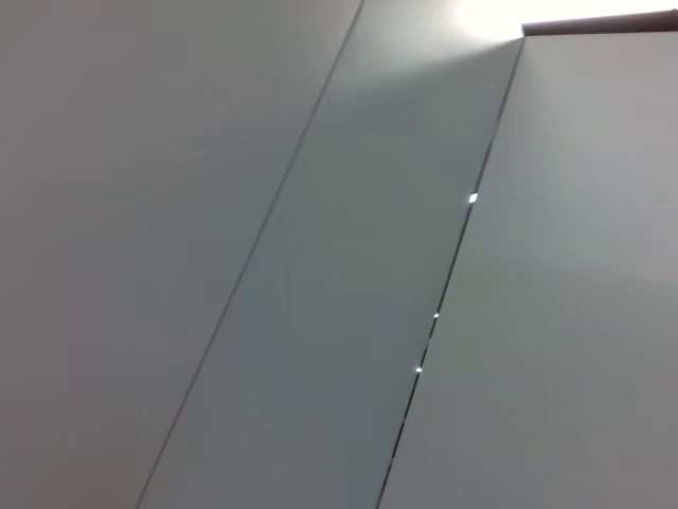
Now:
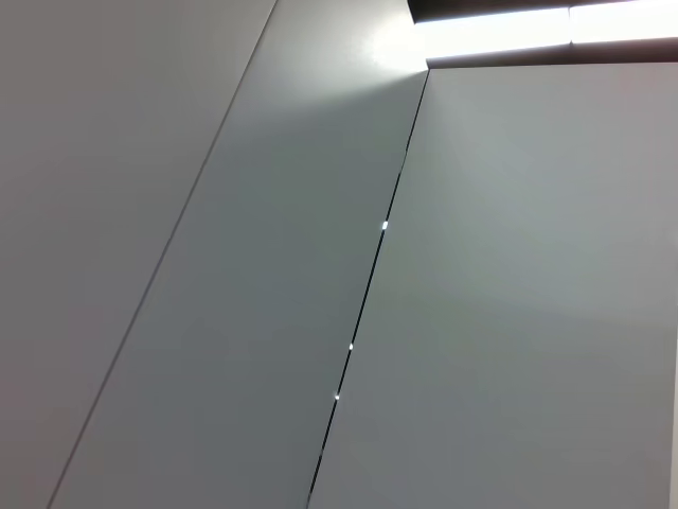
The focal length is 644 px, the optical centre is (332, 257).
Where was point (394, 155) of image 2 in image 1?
[485, 125]
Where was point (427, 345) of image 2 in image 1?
[513, 316]
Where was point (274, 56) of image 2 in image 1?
[370, 26]
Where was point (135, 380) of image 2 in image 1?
[236, 332]
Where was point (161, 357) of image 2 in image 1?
[259, 313]
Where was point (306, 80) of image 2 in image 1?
[400, 49]
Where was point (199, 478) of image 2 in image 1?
[291, 428]
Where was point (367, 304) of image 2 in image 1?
[452, 274]
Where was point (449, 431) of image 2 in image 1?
[533, 401]
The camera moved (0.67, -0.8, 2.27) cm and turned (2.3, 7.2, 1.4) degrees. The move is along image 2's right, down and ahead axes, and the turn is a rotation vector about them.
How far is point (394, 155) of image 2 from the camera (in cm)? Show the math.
In image 1: (485, 125)
Lens distortion: small
Corrected for the turn = (485, 125) rotated by (-2.3, -7.2, -1.4) degrees = (398, 152)
Parallax in x = 398 - 394 = 4 px, too small to triangulate
Depth ~ 99.4 cm
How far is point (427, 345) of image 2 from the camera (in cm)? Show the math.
In image 1: (513, 316)
Lens distortion: small
Corrected for the turn = (513, 316) rotated by (-2.3, -7.2, -1.4) degrees = (430, 337)
Parallax in y = 337 - 345 = -8 px, too small to triangulate
Depth ~ 85.4 cm
